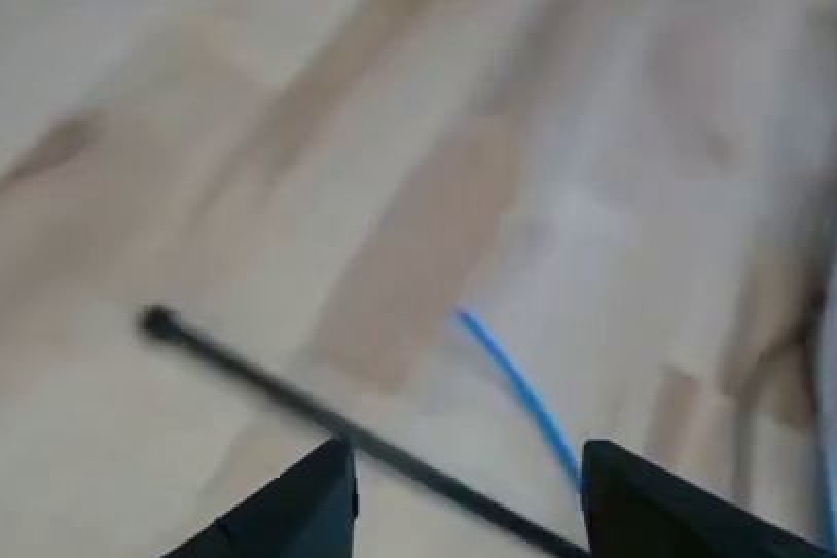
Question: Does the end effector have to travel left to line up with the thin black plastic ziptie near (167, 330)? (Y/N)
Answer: Y

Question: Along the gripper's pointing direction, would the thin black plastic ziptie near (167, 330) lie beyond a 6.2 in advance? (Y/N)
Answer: N

